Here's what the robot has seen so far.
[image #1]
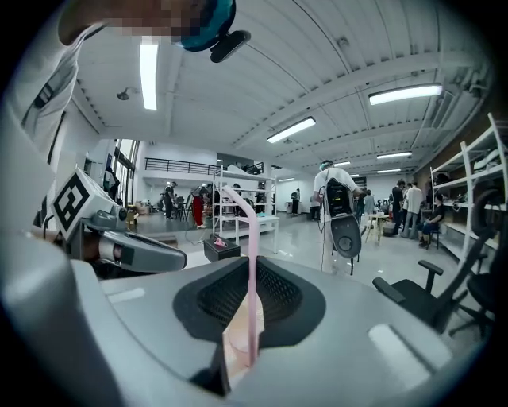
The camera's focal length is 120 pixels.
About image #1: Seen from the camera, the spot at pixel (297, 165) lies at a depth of 5.16 m.
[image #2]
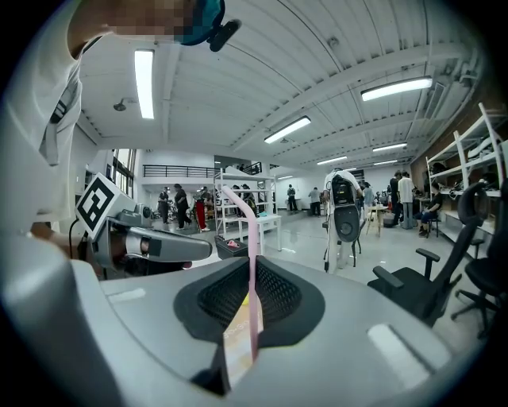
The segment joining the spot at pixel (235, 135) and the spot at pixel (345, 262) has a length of 3.71 m.
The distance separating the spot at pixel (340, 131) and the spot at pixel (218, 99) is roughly 3.31 m.
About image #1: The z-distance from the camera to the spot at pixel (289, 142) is 2.80 m.
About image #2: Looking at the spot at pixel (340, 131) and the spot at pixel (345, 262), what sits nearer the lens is the spot at pixel (345, 262).
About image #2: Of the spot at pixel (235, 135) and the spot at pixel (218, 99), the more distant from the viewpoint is the spot at pixel (235, 135).
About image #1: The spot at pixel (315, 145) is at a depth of 3.50 m.
